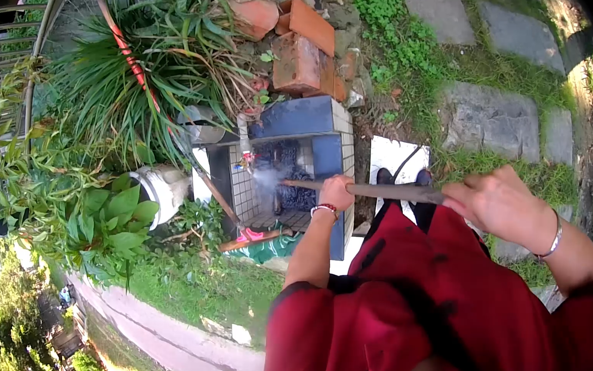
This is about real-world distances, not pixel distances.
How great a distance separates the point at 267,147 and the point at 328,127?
24.11 inches

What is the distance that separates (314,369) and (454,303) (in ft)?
0.52

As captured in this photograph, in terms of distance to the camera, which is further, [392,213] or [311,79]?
[311,79]

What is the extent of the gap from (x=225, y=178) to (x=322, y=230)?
0.77 metres

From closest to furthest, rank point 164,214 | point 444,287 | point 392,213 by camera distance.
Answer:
1. point 444,287
2. point 392,213
3. point 164,214

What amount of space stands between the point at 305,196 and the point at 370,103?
0.60 m

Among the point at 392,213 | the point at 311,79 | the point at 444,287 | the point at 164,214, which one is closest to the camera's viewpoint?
the point at 444,287

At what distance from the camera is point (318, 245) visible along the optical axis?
0.44 meters

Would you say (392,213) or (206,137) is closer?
(392,213)

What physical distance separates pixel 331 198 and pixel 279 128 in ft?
1.15

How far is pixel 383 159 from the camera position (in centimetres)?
127.9

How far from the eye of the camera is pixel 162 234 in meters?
1.05

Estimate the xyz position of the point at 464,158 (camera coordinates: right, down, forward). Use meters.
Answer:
(1.035, -0.181, 1.180)

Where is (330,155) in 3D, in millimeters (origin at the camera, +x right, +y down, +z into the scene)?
(126, -113, 876)

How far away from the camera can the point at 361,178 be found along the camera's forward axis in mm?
1305

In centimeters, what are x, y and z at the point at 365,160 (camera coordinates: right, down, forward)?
(39.0, -14.4, 129.8)

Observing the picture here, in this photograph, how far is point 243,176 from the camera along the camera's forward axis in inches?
47.47

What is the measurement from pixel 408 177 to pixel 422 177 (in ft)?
0.32

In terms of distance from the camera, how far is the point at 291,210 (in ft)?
4.22

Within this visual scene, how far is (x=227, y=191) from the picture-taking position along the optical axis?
1.11m

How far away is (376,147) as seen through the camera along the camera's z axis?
129.0cm

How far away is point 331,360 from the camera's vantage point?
0.574 ft

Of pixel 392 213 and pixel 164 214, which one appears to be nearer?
pixel 392 213
